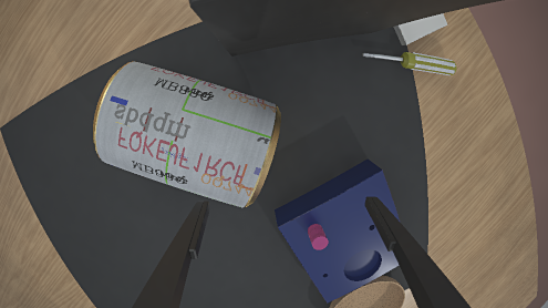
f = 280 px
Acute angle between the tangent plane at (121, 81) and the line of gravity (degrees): 46
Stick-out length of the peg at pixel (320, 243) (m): 0.019
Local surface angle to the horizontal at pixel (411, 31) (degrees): 0
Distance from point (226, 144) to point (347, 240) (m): 0.142
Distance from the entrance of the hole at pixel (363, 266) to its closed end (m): 0.008
